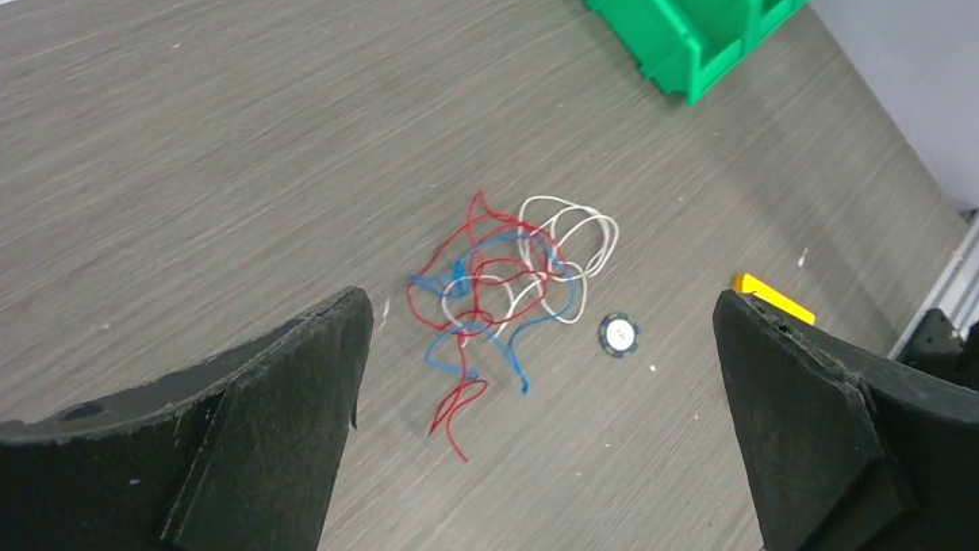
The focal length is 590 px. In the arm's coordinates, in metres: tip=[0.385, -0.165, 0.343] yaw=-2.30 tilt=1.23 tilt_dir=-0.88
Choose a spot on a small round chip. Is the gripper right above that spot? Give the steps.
Small round chip: pixel (615, 328)
Spot straight below the gripper: (389, 383)
Gap right in the image ≈ 0.193 m
Gap up in the image ≈ 0.052 m
Image right, in the arm's axes = (cos(yaw), sin(yaw)) = (cos(-2.30), sin(-2.30)) = (-0.666, -0.746)
Image up, in the arm's axes = (-sin(yaw), cos(yaw)) = (0.746, -0.666)
Move = gap right × image right + gap up × image up = 0.193 × (-0.666, -0.746) + 0.052 × (0.746, -0.666) = (-0.090, -0.179) m
Target = tip + move = (0.385, -0.165) + (-0.090, -0.179) = (0.295, -0.344) m
Length of the move = √((-0.090)² + (-0.179)²) = 0.200 m
Lined up (within 0.02 m)? 0.200 ≥ 0.02, so no
